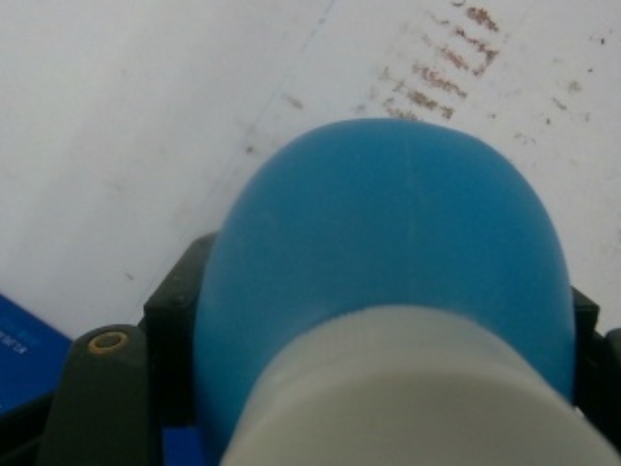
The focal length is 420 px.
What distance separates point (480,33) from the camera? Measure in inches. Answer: ~8.0 in
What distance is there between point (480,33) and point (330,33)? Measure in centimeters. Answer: ~7.2 cm
